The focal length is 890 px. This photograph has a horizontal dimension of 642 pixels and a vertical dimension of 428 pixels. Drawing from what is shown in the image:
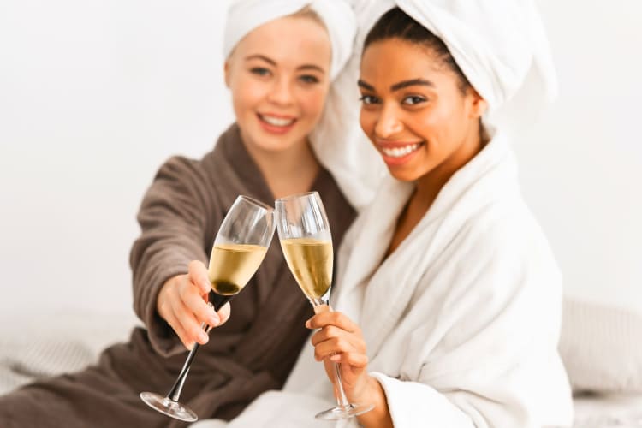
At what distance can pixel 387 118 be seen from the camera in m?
1.91

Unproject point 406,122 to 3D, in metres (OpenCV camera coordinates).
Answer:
(0.18, -0.20, 1.92)

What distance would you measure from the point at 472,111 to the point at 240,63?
651 mm

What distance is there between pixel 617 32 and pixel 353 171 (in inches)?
61.8

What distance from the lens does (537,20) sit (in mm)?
1996

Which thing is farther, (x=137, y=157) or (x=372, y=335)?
(x=137, y=157)

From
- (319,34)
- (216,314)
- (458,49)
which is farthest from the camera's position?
(319,34)

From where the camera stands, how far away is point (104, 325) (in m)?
3.23

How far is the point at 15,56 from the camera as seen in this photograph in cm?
361

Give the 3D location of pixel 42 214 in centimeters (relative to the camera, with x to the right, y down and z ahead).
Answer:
(-118, 0, 378)

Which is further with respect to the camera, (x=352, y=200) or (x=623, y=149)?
(x=623, y=149)

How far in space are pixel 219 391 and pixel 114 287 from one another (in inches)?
74.3

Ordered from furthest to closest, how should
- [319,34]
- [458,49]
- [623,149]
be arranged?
[623,149], [319,34], [458,49]

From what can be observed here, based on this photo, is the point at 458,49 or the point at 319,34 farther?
the point at 319,34

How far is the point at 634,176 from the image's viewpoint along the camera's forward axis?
3496 millimetres

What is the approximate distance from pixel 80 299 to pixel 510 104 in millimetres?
2402

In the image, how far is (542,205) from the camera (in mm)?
3605

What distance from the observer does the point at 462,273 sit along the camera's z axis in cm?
184

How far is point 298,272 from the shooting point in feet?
5.17

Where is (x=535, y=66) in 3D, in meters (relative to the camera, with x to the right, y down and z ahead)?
(0.50, -0.34, 2.07)

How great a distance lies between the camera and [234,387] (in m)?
2.22

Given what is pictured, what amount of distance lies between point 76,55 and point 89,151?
41 cm

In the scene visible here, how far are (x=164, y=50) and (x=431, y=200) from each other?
1974 millimetres
